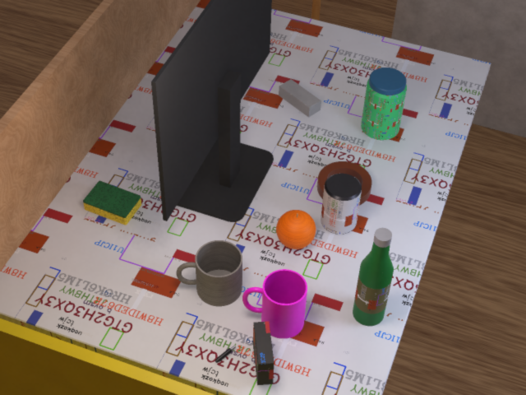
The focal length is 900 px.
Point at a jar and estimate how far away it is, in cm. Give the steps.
Pixel: (384, 104)
Edge pixels: (379, 139), (389, 68)
Size in pixels = √((389 - 379)² + (139 - 68)²) = 72 px
Real size ≈ 16.0 cm
Distance from the camera = focal length × real size / size in pixels = 900 × 16.0 / 72 = 200.0 cm
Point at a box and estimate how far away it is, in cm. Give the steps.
Pixel: (263, 353)
Edge pixels: (260, 322), (266, 383)
Size in pixels = √((266 - 260)² + (383 - 322)²) = 61 px
Real size ≈ 10.8 cm
Distance from the camera = focal length × real size / size in pixels = 900 × 10.8 / 61 = 159.3 cm
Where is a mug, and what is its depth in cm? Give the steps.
Pixel: (282, 292)
Edge pixels: (261, 321), (305, 281)
Size in pixels = √((305 - 261)² + (321 - 281)²) = 59 px
Real size ≈ 11.1 cm
Distance from the camera = focal length × real size / size in pixels = 900 × 11.1 / 59 = 169.3 cm
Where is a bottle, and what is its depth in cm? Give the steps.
Pixel: (374, 281)
Edge pixels: (359, 274), (391, 279)
Size in pixels = √((391 - 359)² + (279 - 274)²) = 32 px
Real size ≈ 5.8 cm
Distance from the camera = focal length × real size / size in pixels = 900 × 5.8 / 32 = 163.1 cm
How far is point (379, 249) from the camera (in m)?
1.543
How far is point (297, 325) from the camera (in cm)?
164.6
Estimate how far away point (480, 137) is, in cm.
304.8
